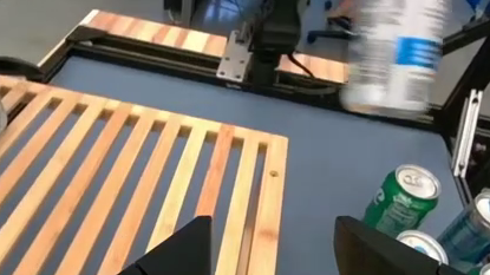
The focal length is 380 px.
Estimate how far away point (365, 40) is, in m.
0.258
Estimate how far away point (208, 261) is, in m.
0.094
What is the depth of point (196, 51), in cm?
84.1
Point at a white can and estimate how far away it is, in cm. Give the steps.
Pixel: (404, 4)
Opposite edges: (356, 23), (440, 37)
Apparent size = √((440 - 356)² + (37 - 23)²) = 85 px
Real size ≈ 5.5 cm
Distance = focal length · real size / apparent size = 380 · 5.5 / 85 = 24.6 cm
